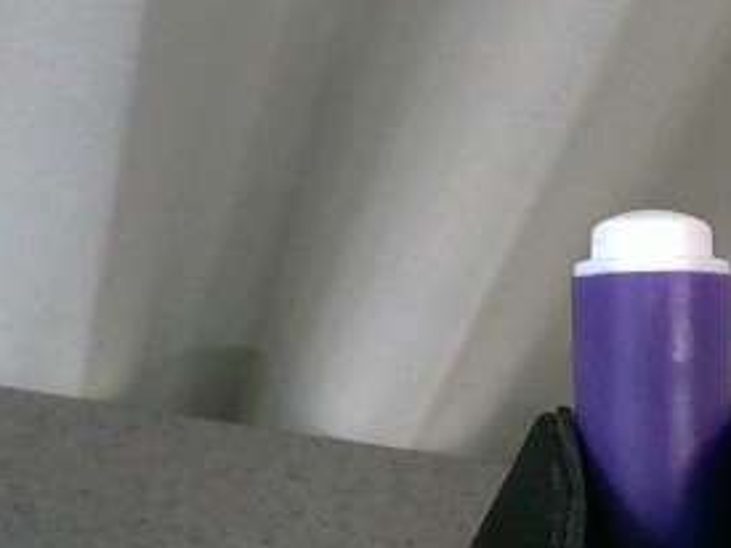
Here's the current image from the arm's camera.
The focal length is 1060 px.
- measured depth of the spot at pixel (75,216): 38.9 centimetres
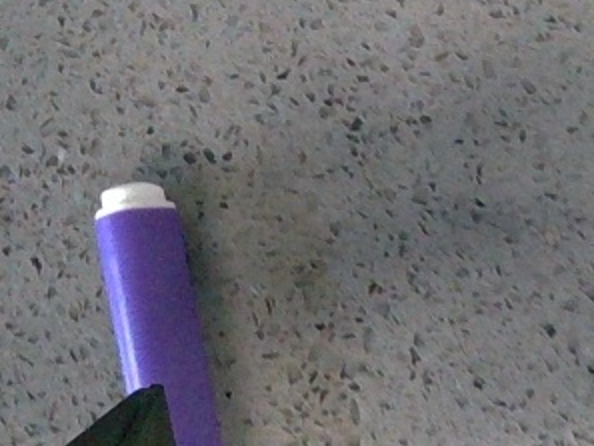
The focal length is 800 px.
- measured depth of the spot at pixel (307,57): 16.2 centimetres
